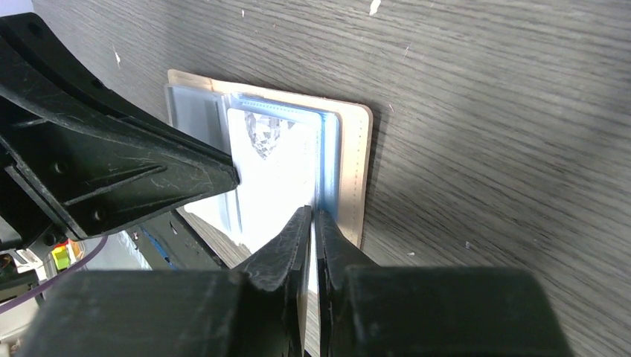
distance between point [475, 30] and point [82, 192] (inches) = 7
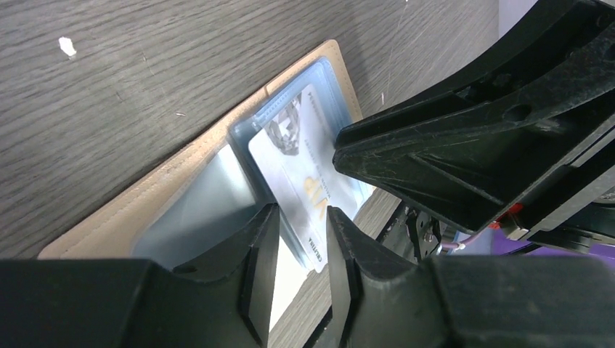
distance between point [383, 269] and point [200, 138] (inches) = 3
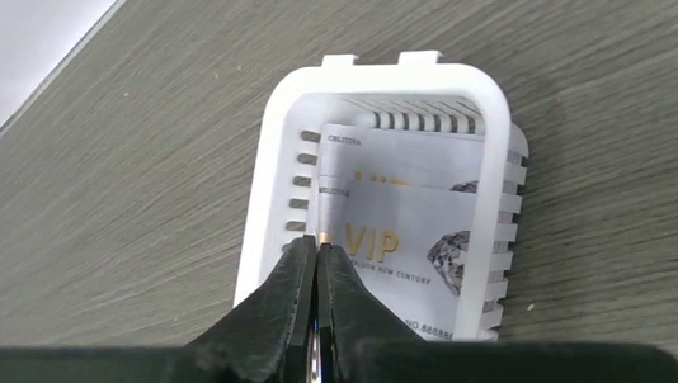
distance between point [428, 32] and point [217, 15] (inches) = 6
